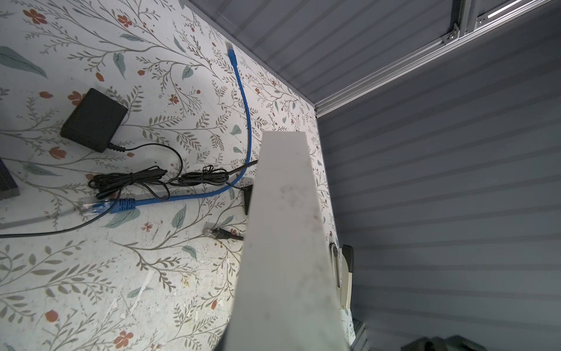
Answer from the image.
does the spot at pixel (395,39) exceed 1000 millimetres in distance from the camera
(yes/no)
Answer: No
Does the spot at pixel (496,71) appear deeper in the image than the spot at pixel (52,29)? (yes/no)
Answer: Yes
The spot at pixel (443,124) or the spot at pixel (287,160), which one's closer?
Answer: The spot at pixel (287,160)
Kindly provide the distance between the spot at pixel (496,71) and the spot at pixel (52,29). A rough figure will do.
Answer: 854 millimetres
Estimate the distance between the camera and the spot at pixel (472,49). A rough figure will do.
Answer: 536 millimetres
